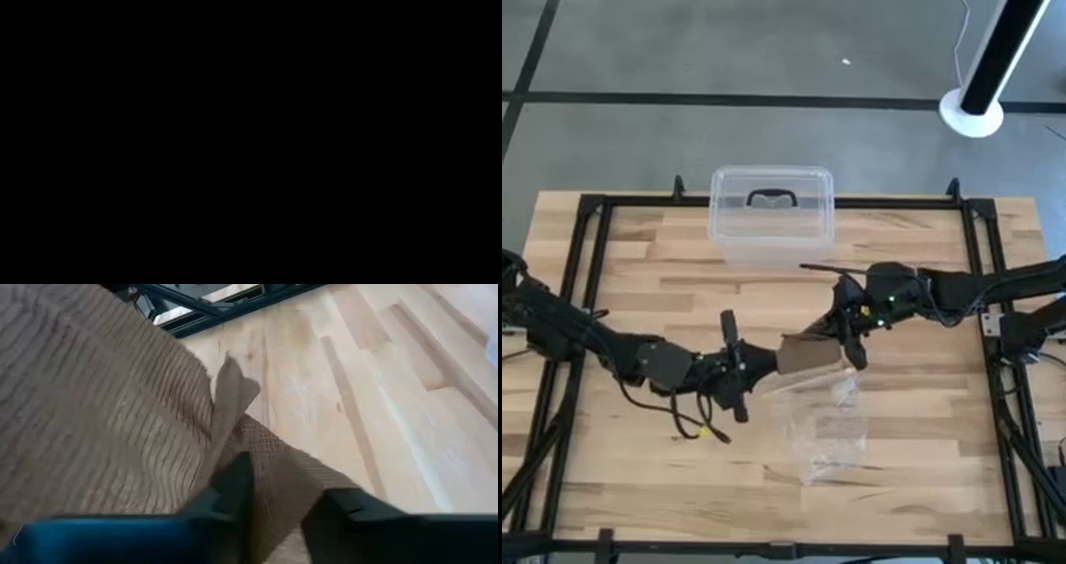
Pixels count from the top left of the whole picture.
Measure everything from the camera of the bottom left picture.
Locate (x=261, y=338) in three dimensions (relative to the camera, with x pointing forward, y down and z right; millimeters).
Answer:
(461, -153, 25)

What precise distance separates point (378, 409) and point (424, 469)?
0.083 metres

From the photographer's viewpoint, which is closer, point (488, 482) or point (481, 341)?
point (488, 482)

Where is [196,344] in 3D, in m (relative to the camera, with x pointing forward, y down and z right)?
(0.540, -0.168, -0.111)

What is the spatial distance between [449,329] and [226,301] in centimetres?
42.4

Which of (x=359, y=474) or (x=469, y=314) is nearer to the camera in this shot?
(x=359, y=474)

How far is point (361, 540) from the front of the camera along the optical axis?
5.4cm

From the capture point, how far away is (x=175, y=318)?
24.42 inches

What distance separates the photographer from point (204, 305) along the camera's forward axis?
0.539m

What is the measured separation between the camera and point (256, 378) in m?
0.399

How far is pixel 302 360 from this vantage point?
386 mm

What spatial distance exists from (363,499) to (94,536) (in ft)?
0.197

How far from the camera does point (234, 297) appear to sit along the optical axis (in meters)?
0.565

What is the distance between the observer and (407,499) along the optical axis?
0.730ft

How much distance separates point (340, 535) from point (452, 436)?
24.7cm

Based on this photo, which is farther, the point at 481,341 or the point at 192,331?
the point at 192,331

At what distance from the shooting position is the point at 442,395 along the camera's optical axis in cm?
27.0
